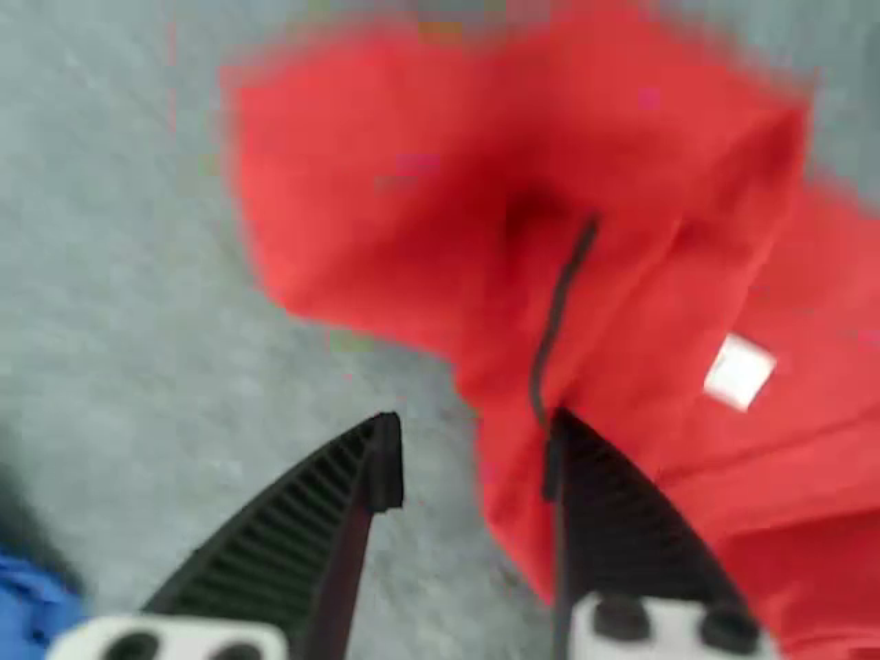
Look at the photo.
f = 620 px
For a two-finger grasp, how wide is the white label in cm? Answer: roughly 1.6 cm
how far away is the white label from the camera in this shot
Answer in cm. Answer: roughly 16.8 cm
